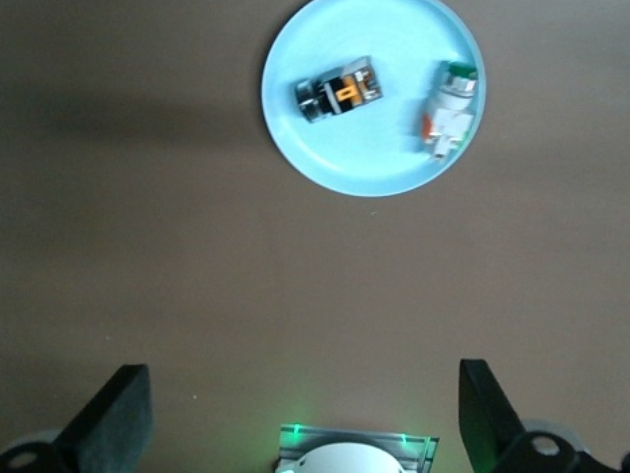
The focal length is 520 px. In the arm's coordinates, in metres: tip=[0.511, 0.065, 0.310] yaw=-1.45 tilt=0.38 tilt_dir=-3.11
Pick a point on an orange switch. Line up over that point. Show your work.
Orange switch: pixel (343, 93)
Going straight down, the gripper lands at: (339, 92)
Offset right in the picture ≈ 0.004 m
Offset up in the picture ≈ -0.001 m
Picture right, in the arm's axes = (cos(yaw), sin(yaw)) = (cos(-1.45), sin(-1.45)) = (0.121, -0.993)
Picture up, in the arm's axes = (-sin(yaw), cos(yaw)) = (0.993, 0.121)
Move = offset right × picture right + offset up × picture up = 0.004 × (0.121, -0.993) + (-0.001) × (0.993, 0.121) = (-0.001, -0.004) m
New position = tip + move = (0.511, 0.065) + (-0.001, -0.004) = (0.510, 0.061) m
Distance to move = √((-0.001)² + (-0.004)²) = 0.004 m
Already lined up (within 0.02 m)? 0.004 < 0.02, so yes
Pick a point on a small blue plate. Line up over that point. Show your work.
Small blue plate: pixel (351, 162)
Going straight down, the gripper lands at: (339, 92)
Offset right in the picture ≈ 0.009 m
Offset up in the picture ≈ -0.077 m
Picture right, in the arm's axes = (cos(yaw), sin(yaw)) = (cos(-1.45), sin(-1.45)) = (0.121, -0.993)
Picture up, in the arm's axes = (-sin(yaw), cos(yaw)) = (0.993, 0.121)
Move = offset right × picture right + offset up × picture up = 0.009 × (0.121, -0.993) + (-0.077) × (0.993, 0.121) = (-0.075, -0.018) m
New position = tip + move = (0.511, 0.065) + (-0.075, -0.018) = (0.436, 0.047) m
Distance to move = √((-0.075)² + (-0.018)²) = 0.077 m
Already lined up (within 0.02 m)? 0.077 ≥ 0.02, so no
